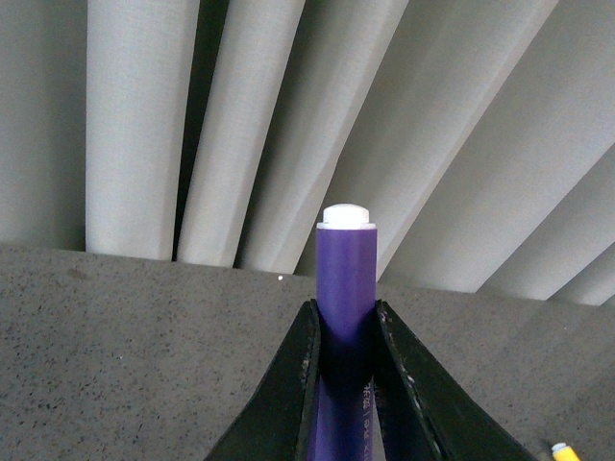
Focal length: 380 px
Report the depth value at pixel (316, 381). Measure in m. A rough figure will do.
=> About 0.07 metres.
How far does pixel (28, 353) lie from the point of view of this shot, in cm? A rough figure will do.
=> About 25 centimetres.
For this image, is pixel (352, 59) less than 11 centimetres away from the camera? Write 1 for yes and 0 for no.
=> 0
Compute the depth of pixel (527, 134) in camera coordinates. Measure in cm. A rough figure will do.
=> About 37 centimetres.
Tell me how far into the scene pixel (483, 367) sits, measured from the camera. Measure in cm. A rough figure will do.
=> About 39 centimetres.
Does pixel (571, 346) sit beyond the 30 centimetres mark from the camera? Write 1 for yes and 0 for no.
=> 1
